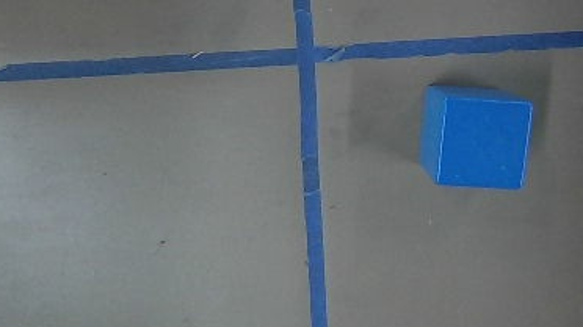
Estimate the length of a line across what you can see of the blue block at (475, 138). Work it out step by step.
Actual size ≈ 5.4 cm
Endpoints: (471, 187), (480, 89)
Size in pixels = √((480 − 471)² + (187 − 89)²) = 98 px
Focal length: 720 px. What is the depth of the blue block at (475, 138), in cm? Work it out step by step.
Distance = focal length × actual size ÷ size in pixels = 720 × 5.4 ÷ 98 = 39.7 cm
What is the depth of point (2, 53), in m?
0.422
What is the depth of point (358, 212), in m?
0.445
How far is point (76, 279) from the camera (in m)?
0.445
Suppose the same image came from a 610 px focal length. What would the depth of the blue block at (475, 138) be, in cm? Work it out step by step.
Distance = focal length × actual size ÷ size in pixels = 610 × 5.4 ÷ 98 = 33.6 cm
